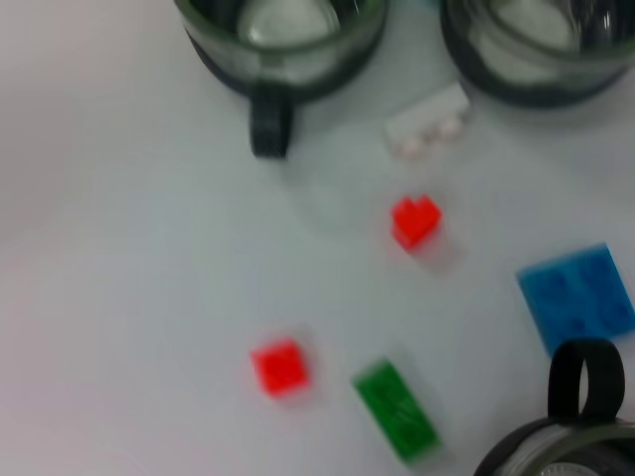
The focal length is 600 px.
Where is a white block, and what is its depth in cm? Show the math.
Location: (428, 123)
Edges: (389, 145), (469, 100)
Span in pixels = sqrt((469 - 389)^2 + (145 - 100)^2) = 92 px
Physical span ≈ 3.6 cm
Distance = focal length * physical span / span in pixels = 600 * 3.6 / 92 = 23.5 cm
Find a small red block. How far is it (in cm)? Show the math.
Location: (280, 366)
Edges: (272, 343), (291, 394)
Span in pixels = sqrt((291 - 272)^2 + (394 - 343)^2) = 54 px
Physical span ≈ 2.0 cm
Distance = focal length * physical span / span in pixels = 600 * 2.0 / 54 = 22.2 cm
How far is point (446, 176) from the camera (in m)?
0.23
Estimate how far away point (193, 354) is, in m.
0.22
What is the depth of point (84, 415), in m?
0.22
